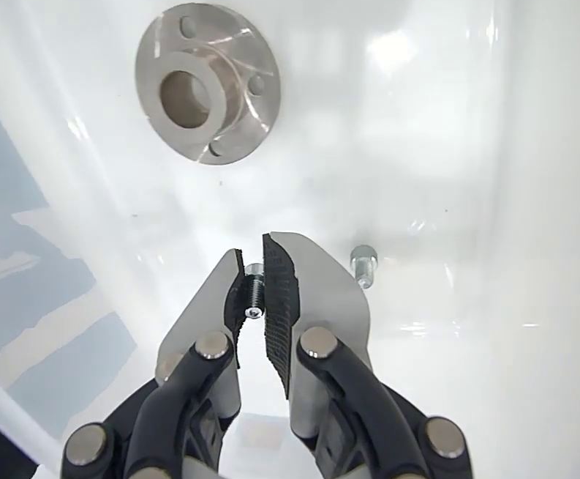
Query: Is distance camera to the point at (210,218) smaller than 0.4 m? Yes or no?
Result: Yes
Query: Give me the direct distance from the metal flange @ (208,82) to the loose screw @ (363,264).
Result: Approx. 0.096 m
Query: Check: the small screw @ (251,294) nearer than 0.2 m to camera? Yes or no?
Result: Yes
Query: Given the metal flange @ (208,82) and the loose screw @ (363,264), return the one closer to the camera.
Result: The metal flange
